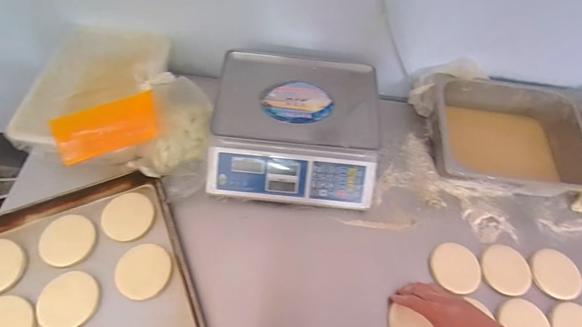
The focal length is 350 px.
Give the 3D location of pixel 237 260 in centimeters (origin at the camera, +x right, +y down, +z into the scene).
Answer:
(-11.0, 20.2, 71.5)

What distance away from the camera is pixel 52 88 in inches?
28.72

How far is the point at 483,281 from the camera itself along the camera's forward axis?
0.677m

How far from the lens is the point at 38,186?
27.90 inches

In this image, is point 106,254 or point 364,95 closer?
point 106,254

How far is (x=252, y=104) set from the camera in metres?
0.706

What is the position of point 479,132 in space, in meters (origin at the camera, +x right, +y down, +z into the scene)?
(0.484, -0.078, 0.885)

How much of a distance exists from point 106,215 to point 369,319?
563 millimetres

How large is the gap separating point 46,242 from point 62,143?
0.611 ft

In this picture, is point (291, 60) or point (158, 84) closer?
point (158, 84)

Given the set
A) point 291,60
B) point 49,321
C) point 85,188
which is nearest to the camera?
point 49,321

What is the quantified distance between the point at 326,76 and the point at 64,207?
23.51 inches

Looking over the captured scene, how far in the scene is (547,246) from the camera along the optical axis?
734 millimetres

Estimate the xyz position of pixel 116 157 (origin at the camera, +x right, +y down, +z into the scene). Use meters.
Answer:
(-0.349, -0.012, 0.691)

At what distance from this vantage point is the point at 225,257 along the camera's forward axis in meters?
0.710

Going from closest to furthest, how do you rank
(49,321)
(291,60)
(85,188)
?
(49,321) < (85,188) < (291,60)

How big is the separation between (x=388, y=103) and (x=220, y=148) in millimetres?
445

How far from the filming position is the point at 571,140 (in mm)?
797

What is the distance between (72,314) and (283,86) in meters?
0.573

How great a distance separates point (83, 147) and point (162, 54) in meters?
0.259

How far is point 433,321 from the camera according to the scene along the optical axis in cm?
54.7

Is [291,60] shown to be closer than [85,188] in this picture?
No

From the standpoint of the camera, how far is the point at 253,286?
72.1 cm
